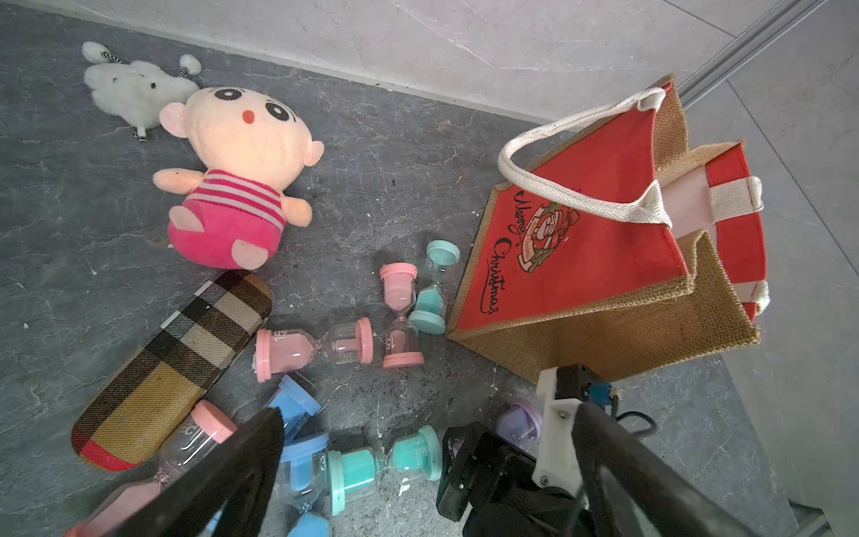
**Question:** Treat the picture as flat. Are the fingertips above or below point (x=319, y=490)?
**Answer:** above

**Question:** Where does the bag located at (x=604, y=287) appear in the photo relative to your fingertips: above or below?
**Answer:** above

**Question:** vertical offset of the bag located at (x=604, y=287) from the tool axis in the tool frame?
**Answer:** down 3.4 centimetres

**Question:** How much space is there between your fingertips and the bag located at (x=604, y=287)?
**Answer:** 19.0 centimetres

